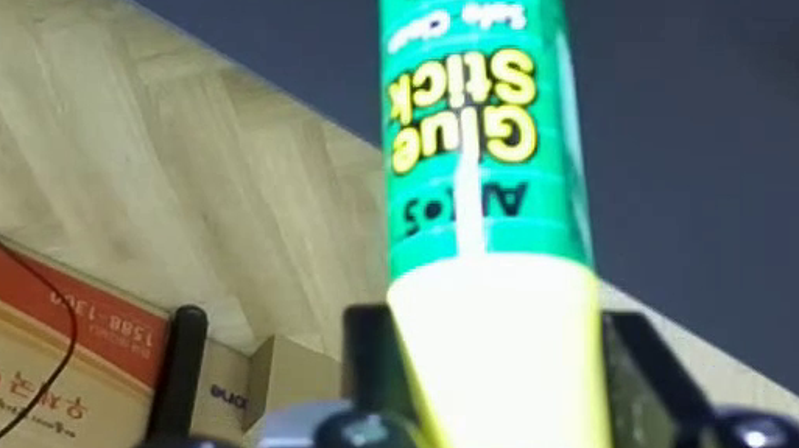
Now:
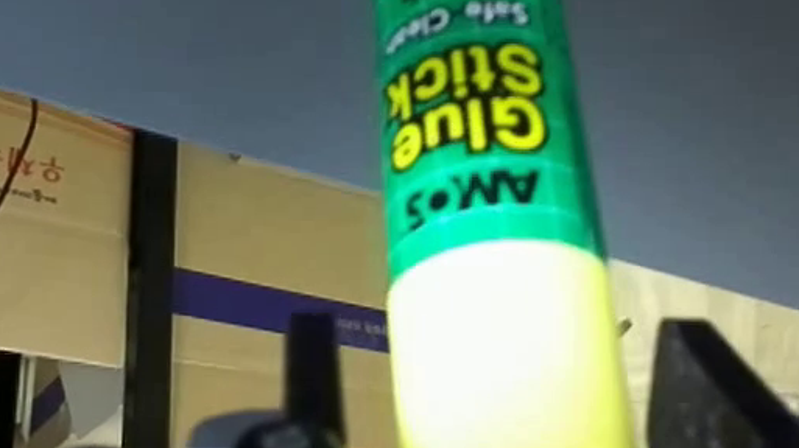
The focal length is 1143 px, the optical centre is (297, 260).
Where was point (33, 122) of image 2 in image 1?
[64, 363]
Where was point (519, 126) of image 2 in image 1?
moved
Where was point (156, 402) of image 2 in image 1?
out of view
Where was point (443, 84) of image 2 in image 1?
moved
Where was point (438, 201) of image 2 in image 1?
moved
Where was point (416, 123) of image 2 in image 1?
moved
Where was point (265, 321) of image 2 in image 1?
out of view
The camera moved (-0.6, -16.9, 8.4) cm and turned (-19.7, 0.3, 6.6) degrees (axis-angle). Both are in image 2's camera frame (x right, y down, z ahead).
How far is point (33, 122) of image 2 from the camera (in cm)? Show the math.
Match in image 1: (64, 363)
Lens distortion: small
Without the rotation = (64, 363) rotated by (19.7, -0.3, -6.6) degrees = (42, -8)
Disparity in y = -8 - 122 = -130 px
Pixels from centre = -8 - 260 = -268 px
Depth = (focal length × move down - pixels from centre × move ahead) / disparity = (1143 × (-16.9) - (-268) × 8.4) / (-130) = (-19316.7 - (-2251.2)) / (-130) = -17065.5 / (-130) = 131.3 cm
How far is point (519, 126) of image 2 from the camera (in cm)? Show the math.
Match in image 1: it moved, so can't triangulate
Estimated depth ≈ 16.4 cm
